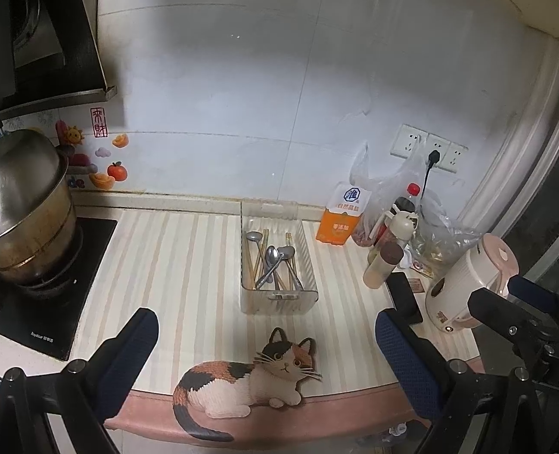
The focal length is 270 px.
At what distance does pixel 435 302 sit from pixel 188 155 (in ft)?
2.337

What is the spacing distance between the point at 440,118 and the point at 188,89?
0.608m

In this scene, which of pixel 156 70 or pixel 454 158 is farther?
pixel 454 158

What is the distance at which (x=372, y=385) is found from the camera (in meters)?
0.445

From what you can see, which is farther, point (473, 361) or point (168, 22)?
point (473, 361)

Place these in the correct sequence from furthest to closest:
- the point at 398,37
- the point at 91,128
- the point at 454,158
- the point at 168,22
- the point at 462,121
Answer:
the point at 454,158 > the point at 462,121 > the point at 91,128 > the point at 398,37 > the point at 168,22

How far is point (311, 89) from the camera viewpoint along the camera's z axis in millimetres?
505

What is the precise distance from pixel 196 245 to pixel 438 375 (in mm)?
608

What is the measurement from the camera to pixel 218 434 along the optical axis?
0.335m

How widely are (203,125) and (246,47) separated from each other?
199mm

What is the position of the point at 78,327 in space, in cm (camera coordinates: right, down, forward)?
(-40.9, 20.4, 39.9)

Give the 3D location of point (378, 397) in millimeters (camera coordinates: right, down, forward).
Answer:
(204, 340, 426)

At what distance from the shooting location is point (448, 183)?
0.705 m

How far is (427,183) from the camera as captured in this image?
69.9 centimetres

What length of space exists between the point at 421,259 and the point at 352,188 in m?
0.318

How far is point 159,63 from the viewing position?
1.391ft

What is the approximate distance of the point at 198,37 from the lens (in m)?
0.401

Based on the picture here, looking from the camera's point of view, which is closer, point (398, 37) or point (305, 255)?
point (398, 37)

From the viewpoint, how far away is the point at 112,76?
419 mm

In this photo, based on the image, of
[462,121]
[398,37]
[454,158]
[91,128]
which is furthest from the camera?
[454,158]

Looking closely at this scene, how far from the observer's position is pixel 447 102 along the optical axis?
20.38 inches

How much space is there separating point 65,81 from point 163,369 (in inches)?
23.27

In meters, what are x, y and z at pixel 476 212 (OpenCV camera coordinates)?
(0.600, -0.049, 0.641)
